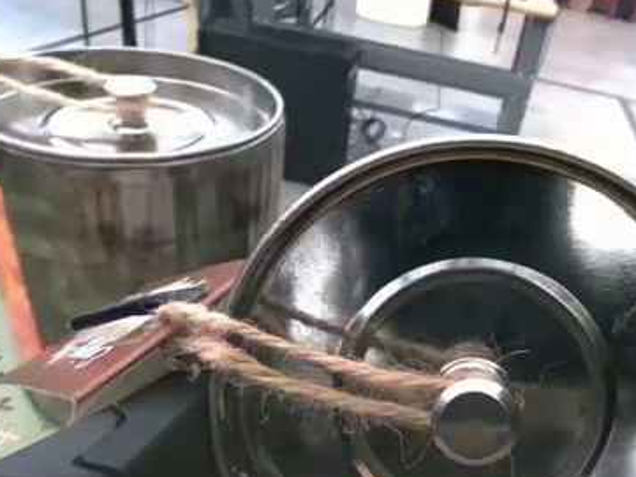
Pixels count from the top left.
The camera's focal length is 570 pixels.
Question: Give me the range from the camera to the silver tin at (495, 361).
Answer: 0.08 meters

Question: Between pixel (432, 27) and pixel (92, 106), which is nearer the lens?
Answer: pixel (92, 106)

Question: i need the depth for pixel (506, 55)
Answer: 2.49 meters

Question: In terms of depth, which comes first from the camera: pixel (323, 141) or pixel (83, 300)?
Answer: pixel (83, 300)

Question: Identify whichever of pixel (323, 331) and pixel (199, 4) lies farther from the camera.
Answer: pixel (199, 4)

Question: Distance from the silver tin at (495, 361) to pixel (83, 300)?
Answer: 0.10 meters

